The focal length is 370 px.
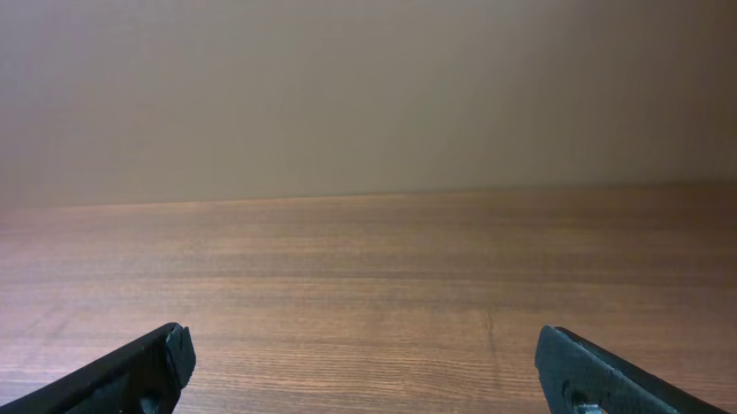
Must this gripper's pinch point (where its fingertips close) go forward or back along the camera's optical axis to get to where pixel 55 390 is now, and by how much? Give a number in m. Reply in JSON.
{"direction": "back", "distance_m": 0.036}

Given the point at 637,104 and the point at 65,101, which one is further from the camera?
the point at 65,101

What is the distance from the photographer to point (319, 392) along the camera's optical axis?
297 millimetres

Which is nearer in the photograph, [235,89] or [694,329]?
[694,329]

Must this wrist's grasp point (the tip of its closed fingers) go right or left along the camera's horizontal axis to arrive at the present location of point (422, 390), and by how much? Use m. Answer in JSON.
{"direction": "right", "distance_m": 0.045}

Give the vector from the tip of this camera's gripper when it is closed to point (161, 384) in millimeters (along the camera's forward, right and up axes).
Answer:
(-12, -45, -5)

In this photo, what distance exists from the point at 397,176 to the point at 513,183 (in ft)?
0.617

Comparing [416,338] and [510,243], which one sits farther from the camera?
[510,243]

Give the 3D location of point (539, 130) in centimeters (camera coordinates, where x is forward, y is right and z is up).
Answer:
(56.5, 26.5, 11.4)

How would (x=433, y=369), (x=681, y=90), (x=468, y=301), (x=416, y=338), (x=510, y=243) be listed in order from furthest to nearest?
(x=681, y=90) → (x=510, y=243) → (x=468, y=301) → (x=416, y=338) → (x=433, y=369)

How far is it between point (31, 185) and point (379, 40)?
0.691 meters

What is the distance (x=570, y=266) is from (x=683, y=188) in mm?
315

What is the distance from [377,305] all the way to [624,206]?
40.2cm

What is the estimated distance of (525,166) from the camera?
1.946 feet

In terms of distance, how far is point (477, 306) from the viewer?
0.371 metres

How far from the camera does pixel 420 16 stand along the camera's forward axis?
506mm

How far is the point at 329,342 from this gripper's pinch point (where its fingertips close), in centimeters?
26.7

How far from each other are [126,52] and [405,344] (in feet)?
1.906

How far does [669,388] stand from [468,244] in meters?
0.421

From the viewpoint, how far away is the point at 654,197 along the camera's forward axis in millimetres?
549

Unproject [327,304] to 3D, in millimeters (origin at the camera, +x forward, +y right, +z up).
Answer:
(393, -39, -104)

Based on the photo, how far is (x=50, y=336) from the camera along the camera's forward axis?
1.253 feet

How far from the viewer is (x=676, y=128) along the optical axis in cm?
54.6

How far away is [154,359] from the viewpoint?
0.080 meters

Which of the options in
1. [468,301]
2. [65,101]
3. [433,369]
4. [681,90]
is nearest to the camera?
[433,369]

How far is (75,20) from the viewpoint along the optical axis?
0.545 m

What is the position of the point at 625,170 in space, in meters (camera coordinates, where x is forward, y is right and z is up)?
(0.582, 0.410, 0.055)
